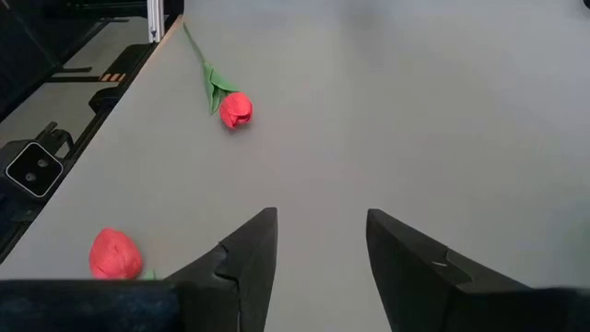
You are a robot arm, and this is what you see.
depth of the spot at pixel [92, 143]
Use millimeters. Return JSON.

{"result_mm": 346}

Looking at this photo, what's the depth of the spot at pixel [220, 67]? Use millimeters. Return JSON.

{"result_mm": 433}

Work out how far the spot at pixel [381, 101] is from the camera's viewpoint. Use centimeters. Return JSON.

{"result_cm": 36.1}

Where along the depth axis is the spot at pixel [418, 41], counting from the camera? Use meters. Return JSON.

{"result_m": 0.442}

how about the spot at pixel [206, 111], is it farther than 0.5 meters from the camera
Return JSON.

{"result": false}

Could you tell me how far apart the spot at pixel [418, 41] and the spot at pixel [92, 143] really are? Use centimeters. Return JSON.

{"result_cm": 46.1}

